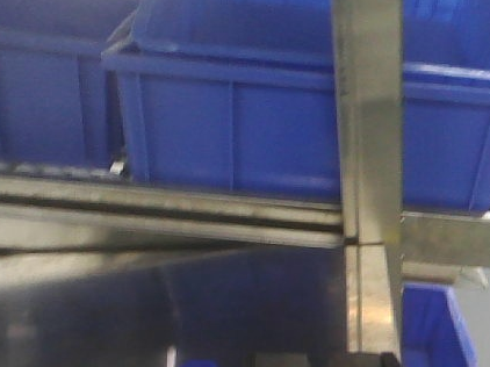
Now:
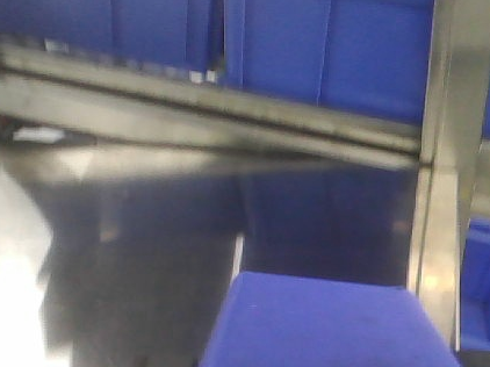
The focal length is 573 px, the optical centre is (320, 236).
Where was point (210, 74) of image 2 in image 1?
[115, 170]
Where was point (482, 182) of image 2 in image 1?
[409, 249]
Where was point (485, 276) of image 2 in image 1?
[423, 329]
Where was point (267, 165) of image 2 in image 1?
[185, 261]
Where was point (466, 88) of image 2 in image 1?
[379, 164]
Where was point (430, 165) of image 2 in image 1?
[355, 239]
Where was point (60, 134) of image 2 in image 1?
out of view
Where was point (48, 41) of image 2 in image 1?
out of view
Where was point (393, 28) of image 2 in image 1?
[299, 109]
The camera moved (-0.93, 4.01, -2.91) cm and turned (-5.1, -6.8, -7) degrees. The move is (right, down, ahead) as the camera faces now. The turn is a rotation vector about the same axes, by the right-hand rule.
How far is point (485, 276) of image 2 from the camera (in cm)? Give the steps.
Same point in image 1: (423, 329)
Lens distortion: small
Without the rotation = (423, 329) rotated by (5.1, 6.8, 7) degrees = (484, 295)
Shift in y = 295 − 276 = 19 px
Pixels from centre = 295 − 236 = 59 px
Depth = (focal length × move down − pixels from centre × move ahead) / shift = (573 × 4.01 − 59 × (-2.91)) / 19 = (2297.73 − (-171.69)) / 19 = 2469.42 / 19 = 130.0 cm
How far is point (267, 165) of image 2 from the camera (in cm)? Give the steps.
Same point in image 1: (185, 261)
Lens distortion: small
Without the rotation = (185, 261) rotated by (5.1, 6.8, 7) degrees = (256, 198)
Shift in y = 198 − 165 = 33 px
Pixels from centre = 198 − 236 = -38 px
Depth = (focal length × move down − pixels from centre × move ahead) / shift = (573 × 4.01 − (-38) × (-2.91)) / 33 = (2297.73 − 110.58) / 33 = 2187.15 / 33 = 66.3 cm
